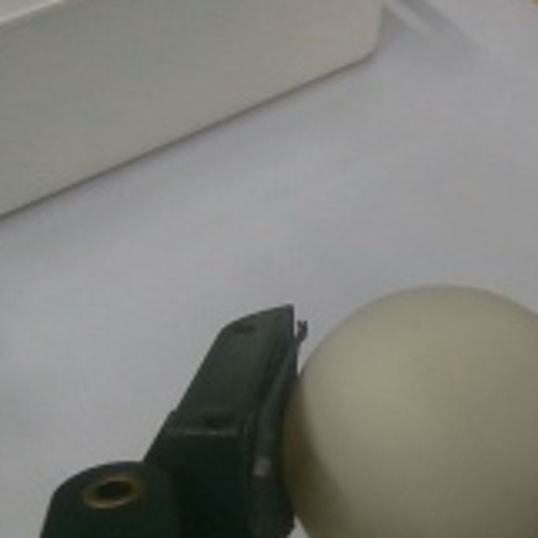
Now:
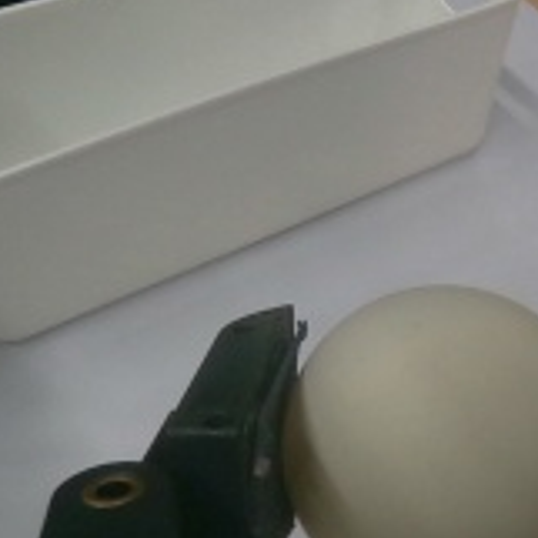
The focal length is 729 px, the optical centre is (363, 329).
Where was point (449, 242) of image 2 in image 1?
[349, 141]
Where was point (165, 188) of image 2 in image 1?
[60, 85]
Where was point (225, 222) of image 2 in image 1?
[126, 124]
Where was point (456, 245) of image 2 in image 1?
[355, 144]
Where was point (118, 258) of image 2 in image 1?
[20, 160]
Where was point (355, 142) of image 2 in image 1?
[249, 42]
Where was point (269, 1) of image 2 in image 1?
out of view
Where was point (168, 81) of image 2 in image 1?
out of view
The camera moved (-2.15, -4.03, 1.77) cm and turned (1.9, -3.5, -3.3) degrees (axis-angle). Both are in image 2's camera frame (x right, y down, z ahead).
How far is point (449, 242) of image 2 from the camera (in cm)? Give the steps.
Same point in image 1: (349, 141)
Lens distortion: small
With the camera's turn undone = (349, 141) rotated by (-1.9, 3.5, 3.3) degrees = (404, 167)
Parallax in y = 167 - 242 = -75 px
Pixels from centre = 167 - 329 = -162 px
Depth = (focal length × move down - pixels from centre × move ahead) / parallax = (729 × (-4.03) - (-162) × 1.77) / (-75) = (-2937.87 - (-286.74)) / (-75) = -2651.13 / (-75) = 35.3 cm
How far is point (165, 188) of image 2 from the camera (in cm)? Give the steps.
Same point in image 1: (60, 85)
Lens distortion: small
With the camera's turn undone = (60, 85) rotated by (-1.9, 3.5, 3.3) degrees = (127, 102)
Parallax in y = 102 - 188 = -86 px
Pixels from centre = 102 - 329 = -227 px
Depth = (focal length × move down - pixels from centre × move ahead) / parallax = (729 × (-4.03) - (-227) × 1.77) / (-86) = (-2937.87 - (-401.79)) / (-86) = -2536.08 / (-86) = 29.5 cm
